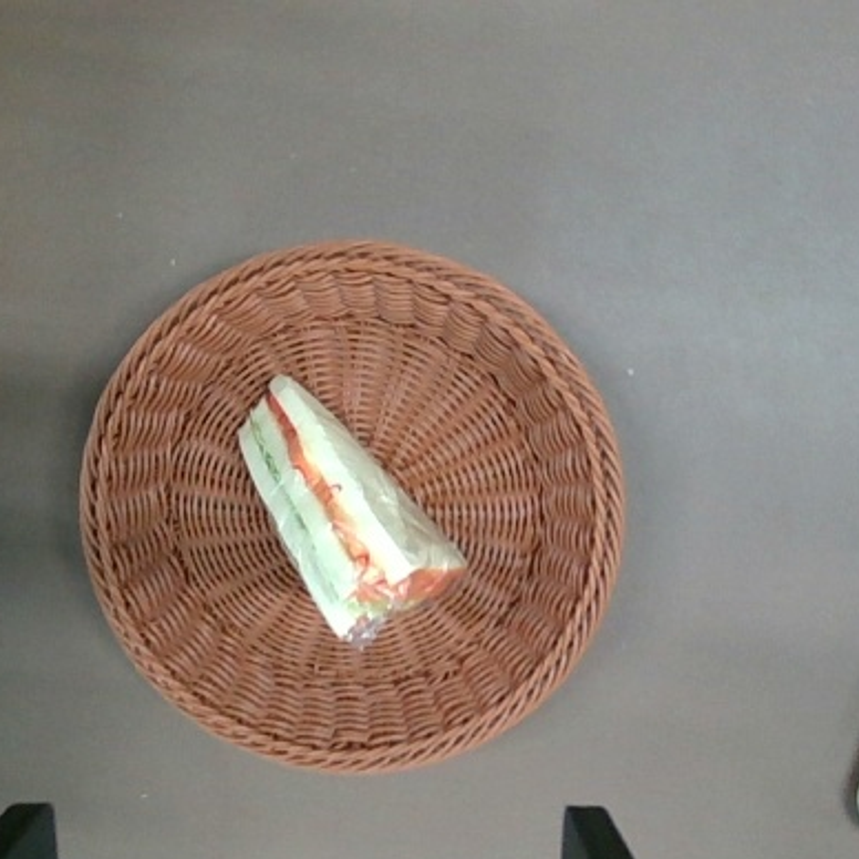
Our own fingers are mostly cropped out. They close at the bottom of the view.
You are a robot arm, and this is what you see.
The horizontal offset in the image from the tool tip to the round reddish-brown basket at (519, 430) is 94 mm right.
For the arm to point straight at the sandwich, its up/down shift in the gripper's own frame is 25 mm up.
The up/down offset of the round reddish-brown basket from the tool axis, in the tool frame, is 61 mm up.
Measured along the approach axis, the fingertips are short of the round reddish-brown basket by 343 mm.
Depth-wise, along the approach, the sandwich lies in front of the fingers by 259 mm.
